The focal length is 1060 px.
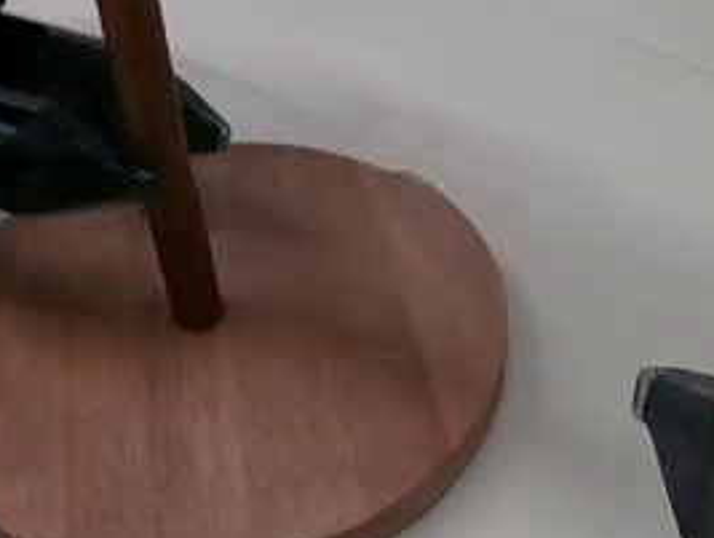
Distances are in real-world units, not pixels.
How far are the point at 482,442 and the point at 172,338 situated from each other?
71 mm

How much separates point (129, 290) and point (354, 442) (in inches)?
2.76

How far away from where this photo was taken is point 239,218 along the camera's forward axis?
26.7 centimetres

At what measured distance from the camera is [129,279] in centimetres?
25.1

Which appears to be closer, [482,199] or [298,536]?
[298,536]

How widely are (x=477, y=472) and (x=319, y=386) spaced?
0.120 feet

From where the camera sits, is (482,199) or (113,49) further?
(482,199)

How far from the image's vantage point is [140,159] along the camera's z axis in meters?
0.209

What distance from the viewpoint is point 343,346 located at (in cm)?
23.4

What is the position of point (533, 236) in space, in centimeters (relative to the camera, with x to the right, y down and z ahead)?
(4.4, -0.8, 28.0)

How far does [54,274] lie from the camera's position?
253 mm

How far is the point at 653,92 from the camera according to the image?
33.0 centimetres

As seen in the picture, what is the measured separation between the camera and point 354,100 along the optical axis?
1.088 feet

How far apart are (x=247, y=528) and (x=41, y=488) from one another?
0.143ft

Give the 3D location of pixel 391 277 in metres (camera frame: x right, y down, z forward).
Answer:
(0.007, 0.002, 0.250)

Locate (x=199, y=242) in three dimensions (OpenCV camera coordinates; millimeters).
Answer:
(-34, -6, 225)

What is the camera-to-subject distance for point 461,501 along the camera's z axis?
0.217 meters

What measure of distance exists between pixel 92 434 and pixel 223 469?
0.099ft

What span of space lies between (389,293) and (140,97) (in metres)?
0.078

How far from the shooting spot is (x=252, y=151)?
0.290 meters
